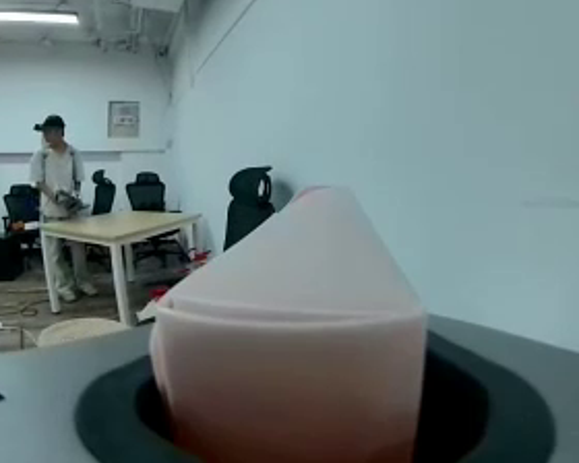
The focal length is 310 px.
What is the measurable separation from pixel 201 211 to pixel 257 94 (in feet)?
5.633

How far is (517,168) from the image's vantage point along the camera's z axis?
523mm

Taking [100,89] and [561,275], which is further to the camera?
[100,89]

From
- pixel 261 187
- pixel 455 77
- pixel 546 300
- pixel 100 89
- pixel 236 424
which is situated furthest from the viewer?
pixel 100 89

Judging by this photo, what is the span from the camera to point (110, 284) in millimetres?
3220

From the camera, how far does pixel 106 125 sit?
13.914 ft

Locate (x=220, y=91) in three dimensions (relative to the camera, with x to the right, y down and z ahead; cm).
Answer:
(-53.9, -102.0, 215.1)

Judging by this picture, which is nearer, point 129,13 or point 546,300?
point 546,300

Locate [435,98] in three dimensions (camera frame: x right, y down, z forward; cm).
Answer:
(35.5, -31.2, 65.4)

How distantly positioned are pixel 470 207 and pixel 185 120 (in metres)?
3.464

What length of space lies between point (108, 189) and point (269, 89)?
3.061 m

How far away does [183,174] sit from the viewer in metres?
3.806

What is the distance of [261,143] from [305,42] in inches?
24.30

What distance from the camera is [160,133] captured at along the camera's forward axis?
464.5 cm

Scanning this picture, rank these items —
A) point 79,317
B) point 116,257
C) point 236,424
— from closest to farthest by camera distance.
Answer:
1. point 236,424
2. point 116,257
3. point 79,317

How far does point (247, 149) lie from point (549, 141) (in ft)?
5.128

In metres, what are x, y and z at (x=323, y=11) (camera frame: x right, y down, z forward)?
(0.116, -0.808, 0.957)

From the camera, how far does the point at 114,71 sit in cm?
406.5

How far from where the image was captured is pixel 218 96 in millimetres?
2214

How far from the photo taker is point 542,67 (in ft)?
1.375

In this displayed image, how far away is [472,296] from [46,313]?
3.133 metres

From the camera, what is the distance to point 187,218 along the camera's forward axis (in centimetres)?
277.0
